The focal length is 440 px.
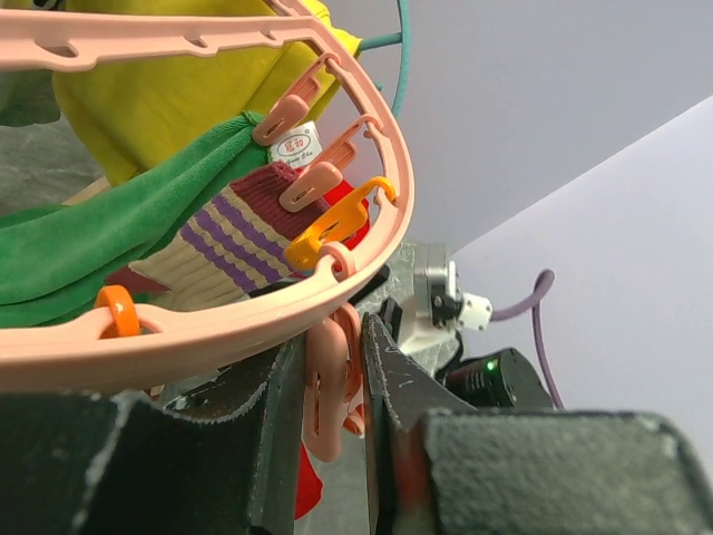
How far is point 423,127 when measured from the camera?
78.3 centimetres

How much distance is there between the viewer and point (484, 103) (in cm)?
75.0

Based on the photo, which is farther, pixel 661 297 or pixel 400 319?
pixel 661 297

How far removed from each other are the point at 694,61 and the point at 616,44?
17.0 centimetres

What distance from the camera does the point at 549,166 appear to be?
914mm

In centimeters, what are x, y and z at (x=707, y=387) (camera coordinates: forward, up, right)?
(69.4, -18.8, 56.8)

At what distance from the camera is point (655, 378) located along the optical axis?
749 mm

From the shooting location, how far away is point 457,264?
3.756ft

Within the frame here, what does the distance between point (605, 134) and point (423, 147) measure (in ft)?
1.199

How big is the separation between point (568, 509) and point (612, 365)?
0.920 metres

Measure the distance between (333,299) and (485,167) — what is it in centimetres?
84.7

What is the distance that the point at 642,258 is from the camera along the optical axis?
0.819m

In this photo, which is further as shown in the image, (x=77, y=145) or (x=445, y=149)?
(x=445, y=149)

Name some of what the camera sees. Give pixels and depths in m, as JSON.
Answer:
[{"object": "smooth pink clip", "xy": [330, 404], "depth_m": 0.130}]

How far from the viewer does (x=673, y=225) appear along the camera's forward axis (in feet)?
2.605

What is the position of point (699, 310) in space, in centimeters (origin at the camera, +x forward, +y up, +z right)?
(73.1, -6.8, 58.3)

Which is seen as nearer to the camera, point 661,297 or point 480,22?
point 480,22

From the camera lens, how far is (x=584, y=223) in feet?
3.021
